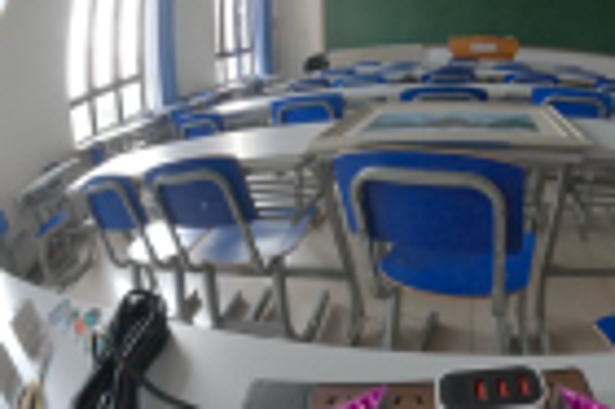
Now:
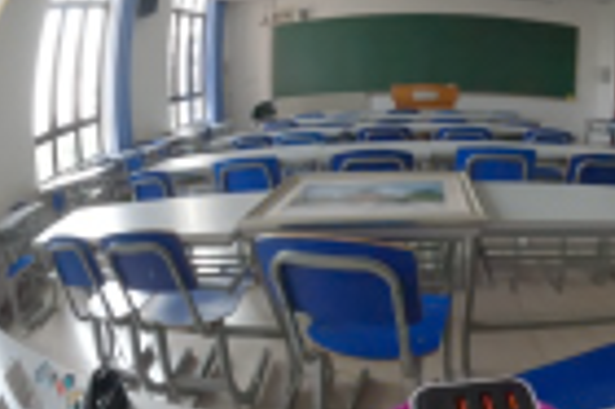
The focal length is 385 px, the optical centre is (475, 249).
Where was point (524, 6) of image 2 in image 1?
out of view
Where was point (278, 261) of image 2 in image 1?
[362, 179]
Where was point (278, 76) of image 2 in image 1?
[330, 30]
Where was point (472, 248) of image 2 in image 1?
[562, 181]
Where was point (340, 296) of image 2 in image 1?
[430, 220]
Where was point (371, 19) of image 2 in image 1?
out of view
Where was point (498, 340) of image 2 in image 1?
[569, 290]
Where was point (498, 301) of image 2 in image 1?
[569, 248]
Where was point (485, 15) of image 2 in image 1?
out of view
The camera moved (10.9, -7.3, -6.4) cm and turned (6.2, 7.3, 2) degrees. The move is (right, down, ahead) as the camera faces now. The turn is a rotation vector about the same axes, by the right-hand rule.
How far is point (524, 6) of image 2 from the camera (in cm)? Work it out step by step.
Same point in image 1: out of view, so can't triangulate
Depth ≈ 592.3 cm
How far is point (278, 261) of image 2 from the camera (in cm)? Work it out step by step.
Same point in image 1: (362, 179)
Lens distortion: too large to triangulate
Depth ≈ 74.0 cm
